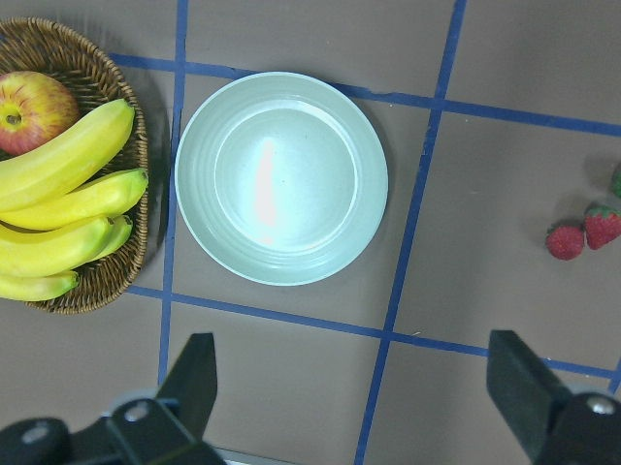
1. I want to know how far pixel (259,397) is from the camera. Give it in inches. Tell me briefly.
The camera sees pixel (259,397) at a depth of 20.3 inches.
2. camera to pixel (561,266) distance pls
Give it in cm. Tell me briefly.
The z-distance from the camera to pixel (561,266) is 43.7 centimetres.
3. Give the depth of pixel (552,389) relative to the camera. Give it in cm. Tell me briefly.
Pixel (552,389) has a depth from the camera of 10.8 centimetres.
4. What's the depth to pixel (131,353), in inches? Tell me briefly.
Seen from the camera, pixel (131,353) lies at a depth of 20.3 inches.
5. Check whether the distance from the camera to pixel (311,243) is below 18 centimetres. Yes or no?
No
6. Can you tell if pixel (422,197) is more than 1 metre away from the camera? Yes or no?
No
